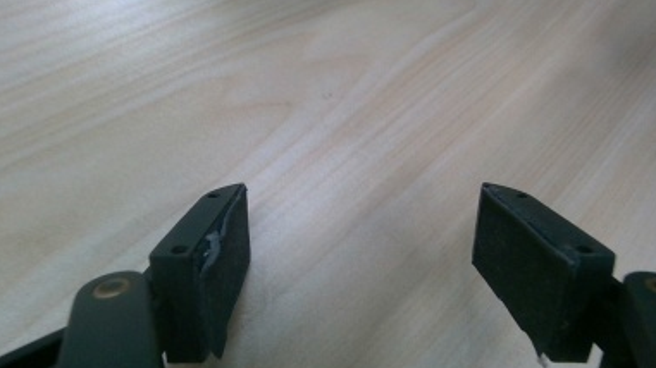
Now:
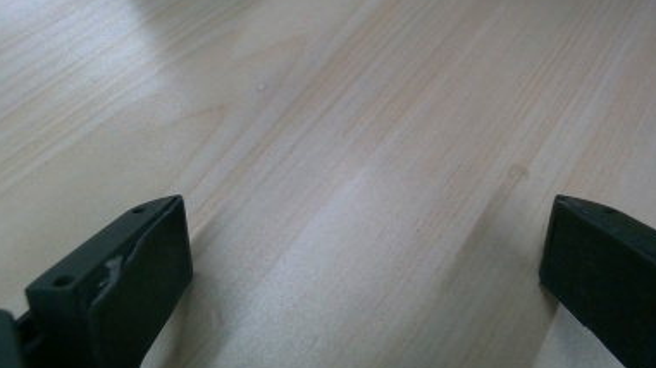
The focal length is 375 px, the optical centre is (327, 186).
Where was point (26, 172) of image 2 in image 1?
[97, 121]
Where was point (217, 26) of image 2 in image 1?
[292, 24]
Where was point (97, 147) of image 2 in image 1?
[168, 113]
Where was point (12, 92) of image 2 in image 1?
[88, 37]
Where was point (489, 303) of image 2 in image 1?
[491, 327]
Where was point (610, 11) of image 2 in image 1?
[620, 102]
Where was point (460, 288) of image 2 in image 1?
[470, 309]
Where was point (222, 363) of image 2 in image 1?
[267, 336]
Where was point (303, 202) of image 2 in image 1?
[352, 208]
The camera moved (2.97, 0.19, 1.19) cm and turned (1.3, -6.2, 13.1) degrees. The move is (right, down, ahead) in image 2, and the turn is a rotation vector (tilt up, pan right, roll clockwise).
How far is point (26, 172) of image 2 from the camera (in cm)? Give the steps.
Same point in image 1: (97, 121)
Lens distortion: small
Corrected for the turn = (97, 121) rotated by (-1.3, 6.2, -13.1) degrees = (143, 179)
Disparity in x = 143 − 26 = 117 px
Pixels from centre = 143 − 327 = -184 px
Depth = (focal length × move right − pixels from centre × move ahead) ÷ disparity = (375 × 2.97 − (-184) × 1.19) ÷ 117 = (1113.75 − (-218.96)) ÷ 117 = 1332.71 ÷ 117 = 11.4 cm
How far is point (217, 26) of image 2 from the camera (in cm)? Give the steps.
Same point in image 1: (292, 24)
Lens distortion: small
Corrected for the turn = (292, 24) rotated by (-1.3, 6.2, -13.1) degrees = (298, 43)
Disparity in x = 298 − 217 = 81 px
Pixels from centre = 298 − 327 = -29 px
Depth = (focal length × move right − pixels from centre × move ahead) ÷ disparity = (375 × 2.97 − (-29) × 1.19) ÷ 81 = (1113.75 − (-34.51)) ÷ 81 = 1148.26 ÷ 81 = 14.2 cm
